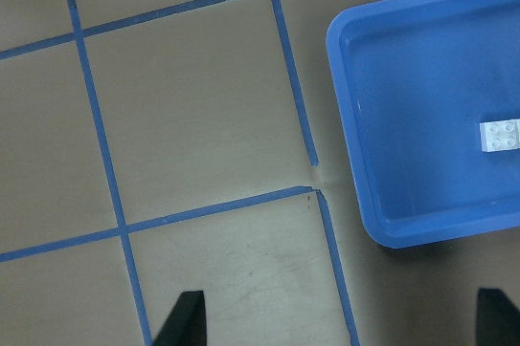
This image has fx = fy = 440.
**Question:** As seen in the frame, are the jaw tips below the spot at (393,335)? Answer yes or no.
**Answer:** No

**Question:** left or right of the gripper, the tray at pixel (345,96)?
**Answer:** Right

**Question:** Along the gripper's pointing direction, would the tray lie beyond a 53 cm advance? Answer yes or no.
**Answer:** No

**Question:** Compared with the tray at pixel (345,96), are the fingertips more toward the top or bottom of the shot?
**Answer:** Bottom

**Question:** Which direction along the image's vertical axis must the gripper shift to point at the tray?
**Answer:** Up

